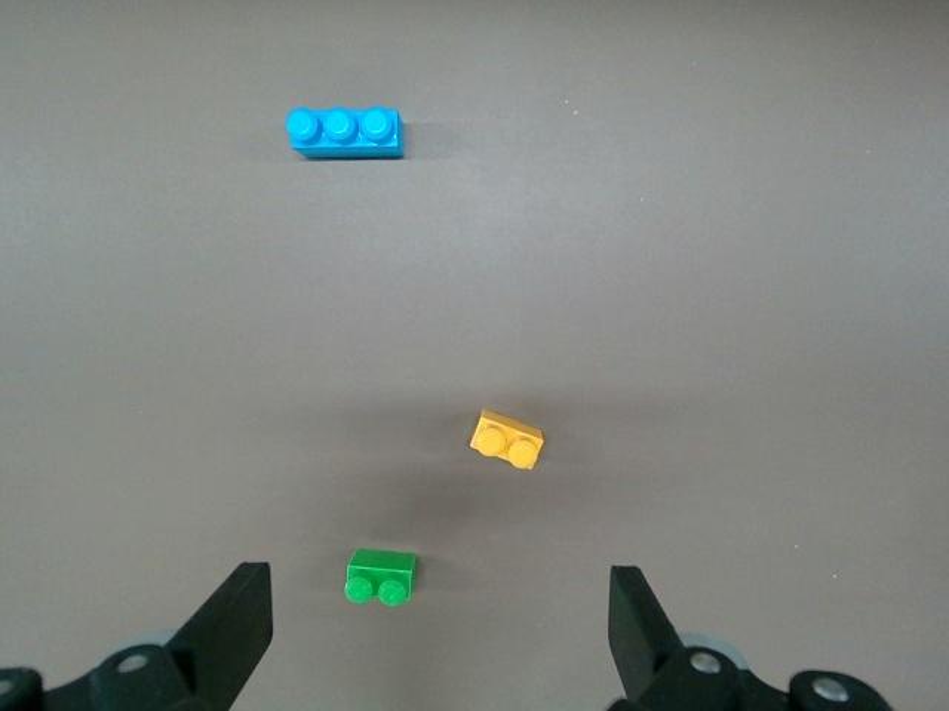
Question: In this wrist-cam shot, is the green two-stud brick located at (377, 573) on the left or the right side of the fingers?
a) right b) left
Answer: b

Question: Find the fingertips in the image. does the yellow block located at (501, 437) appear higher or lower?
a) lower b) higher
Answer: b

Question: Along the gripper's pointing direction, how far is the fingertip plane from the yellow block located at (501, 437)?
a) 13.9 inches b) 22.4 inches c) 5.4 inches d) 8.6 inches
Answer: a

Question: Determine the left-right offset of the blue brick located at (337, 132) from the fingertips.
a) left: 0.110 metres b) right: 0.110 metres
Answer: a

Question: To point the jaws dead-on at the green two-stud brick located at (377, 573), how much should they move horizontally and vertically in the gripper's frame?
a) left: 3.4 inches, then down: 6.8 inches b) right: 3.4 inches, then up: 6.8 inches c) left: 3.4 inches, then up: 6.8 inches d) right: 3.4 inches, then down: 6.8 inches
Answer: a

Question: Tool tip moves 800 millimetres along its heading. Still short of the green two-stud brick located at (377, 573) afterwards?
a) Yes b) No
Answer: b

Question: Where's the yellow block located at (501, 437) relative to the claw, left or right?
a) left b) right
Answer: b

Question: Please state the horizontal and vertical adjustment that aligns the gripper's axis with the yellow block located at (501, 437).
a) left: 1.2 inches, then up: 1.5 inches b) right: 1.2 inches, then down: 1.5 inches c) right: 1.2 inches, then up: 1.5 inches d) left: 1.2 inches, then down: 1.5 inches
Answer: b

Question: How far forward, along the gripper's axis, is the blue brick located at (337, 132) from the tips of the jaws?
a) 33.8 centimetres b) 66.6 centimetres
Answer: a

